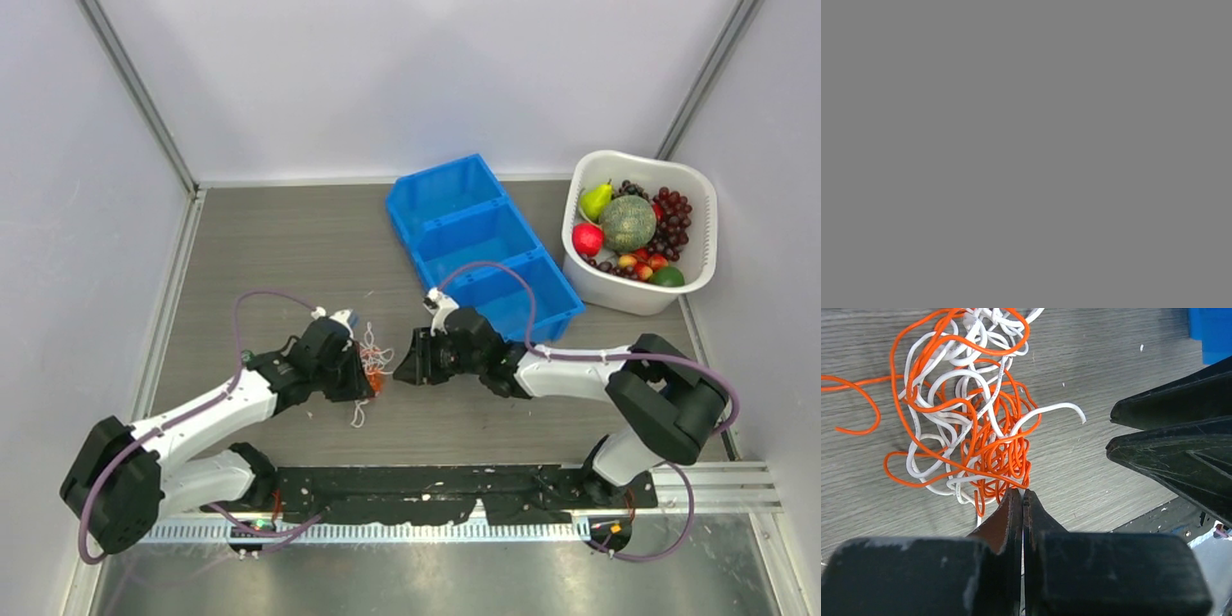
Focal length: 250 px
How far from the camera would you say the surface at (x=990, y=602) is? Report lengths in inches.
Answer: 1.7 inches
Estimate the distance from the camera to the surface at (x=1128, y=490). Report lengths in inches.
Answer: 10.8 inches
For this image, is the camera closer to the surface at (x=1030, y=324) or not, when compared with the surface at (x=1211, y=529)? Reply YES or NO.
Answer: YES
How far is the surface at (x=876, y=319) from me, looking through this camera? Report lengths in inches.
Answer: 4.8 inches
